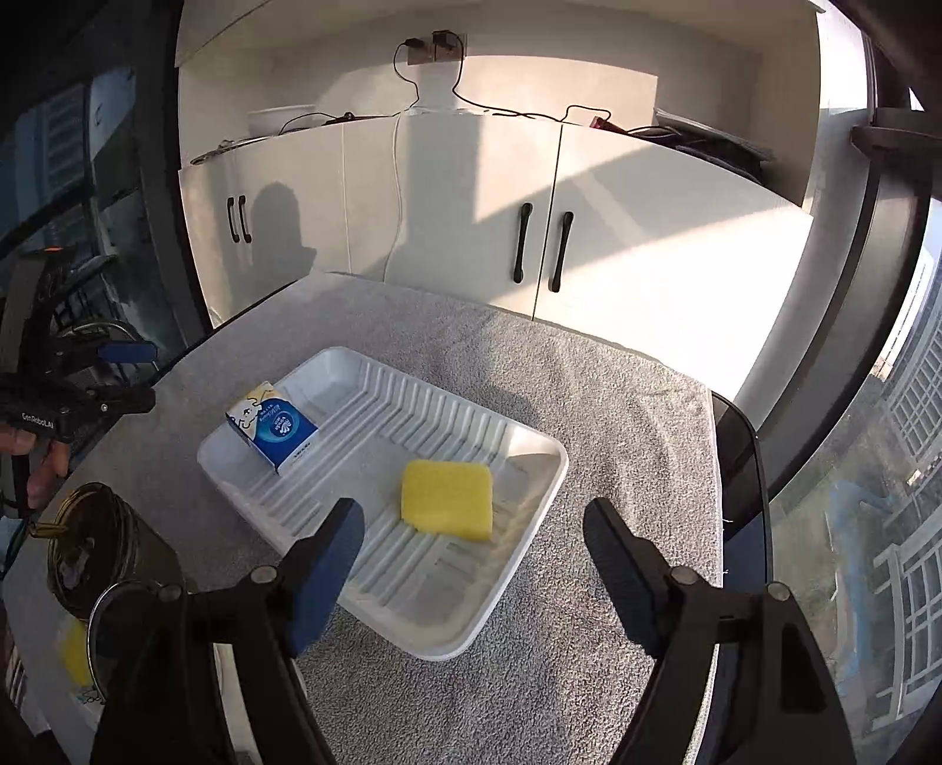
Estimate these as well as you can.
To blur out the blue-and-cream tissue pack for privacy, which half of the image should I blur, right or left? Return JSON.

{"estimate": "left"}

If a laser pointer held at the blue-and-cream tissue pack put its dot on the yellow sponge, in which direction across the image was it shining, right or left? Return JSON.

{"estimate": "right"}

